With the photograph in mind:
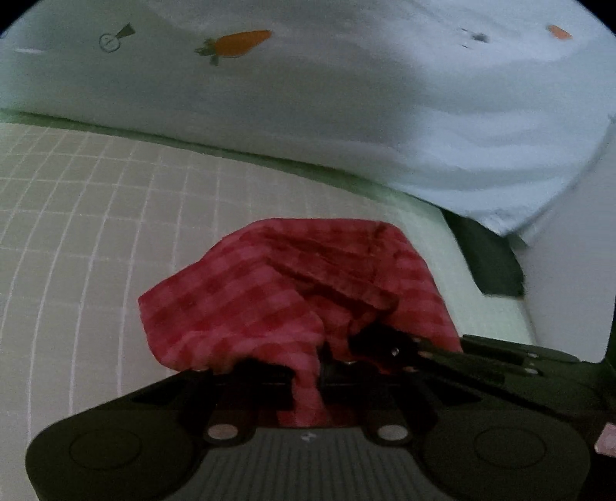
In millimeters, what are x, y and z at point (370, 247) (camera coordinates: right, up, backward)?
(39, 21, -168)

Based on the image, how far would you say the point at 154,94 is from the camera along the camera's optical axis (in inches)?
9.24

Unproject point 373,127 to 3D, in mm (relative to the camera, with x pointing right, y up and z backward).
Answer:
(85, 198, -323)

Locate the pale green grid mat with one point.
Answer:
[96, 215]

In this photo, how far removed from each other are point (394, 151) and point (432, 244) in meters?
0.179

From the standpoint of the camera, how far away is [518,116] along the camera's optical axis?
11.79 inches

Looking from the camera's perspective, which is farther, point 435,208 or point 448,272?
point 435,208

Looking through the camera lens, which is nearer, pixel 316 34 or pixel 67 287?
pixel 67 287

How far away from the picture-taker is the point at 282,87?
0.844 feet

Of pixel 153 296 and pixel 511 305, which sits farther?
pixel 511 305

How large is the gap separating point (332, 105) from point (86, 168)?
0.290 m

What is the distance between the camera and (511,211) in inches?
19.67

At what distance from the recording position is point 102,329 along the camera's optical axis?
0.178 meters

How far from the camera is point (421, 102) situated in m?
0.287

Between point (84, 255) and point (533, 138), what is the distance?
63.4 centimetres

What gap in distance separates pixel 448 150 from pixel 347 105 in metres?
0.181

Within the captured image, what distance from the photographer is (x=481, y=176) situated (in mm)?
418

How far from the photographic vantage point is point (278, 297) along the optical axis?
0.405ft
